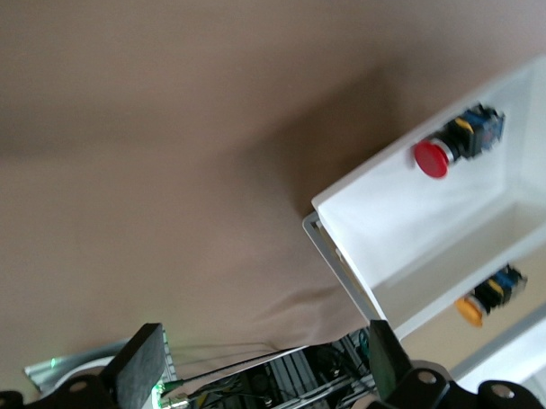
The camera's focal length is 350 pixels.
the yellow button at (489, 294) lateral offset: right 240 millimeters
end effector to the yellow button at (489, 294) axial: 230 millimeters
